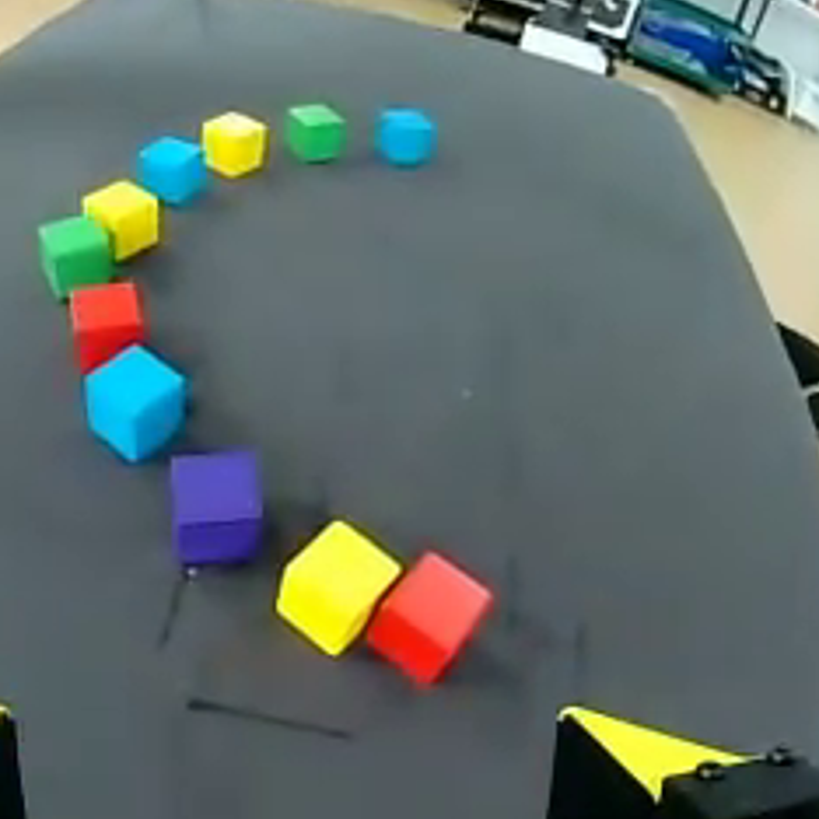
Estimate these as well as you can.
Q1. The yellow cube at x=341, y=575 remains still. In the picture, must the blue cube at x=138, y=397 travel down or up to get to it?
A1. Down

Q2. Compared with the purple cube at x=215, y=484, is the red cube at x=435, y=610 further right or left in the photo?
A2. Right

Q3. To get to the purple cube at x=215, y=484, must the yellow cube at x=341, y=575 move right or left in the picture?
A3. Left

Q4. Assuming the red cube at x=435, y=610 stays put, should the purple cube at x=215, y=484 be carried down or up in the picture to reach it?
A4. Down

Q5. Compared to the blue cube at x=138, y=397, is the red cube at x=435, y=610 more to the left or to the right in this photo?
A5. Right

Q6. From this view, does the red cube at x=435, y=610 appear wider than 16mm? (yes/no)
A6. Yes

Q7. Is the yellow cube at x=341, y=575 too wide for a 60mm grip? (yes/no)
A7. No

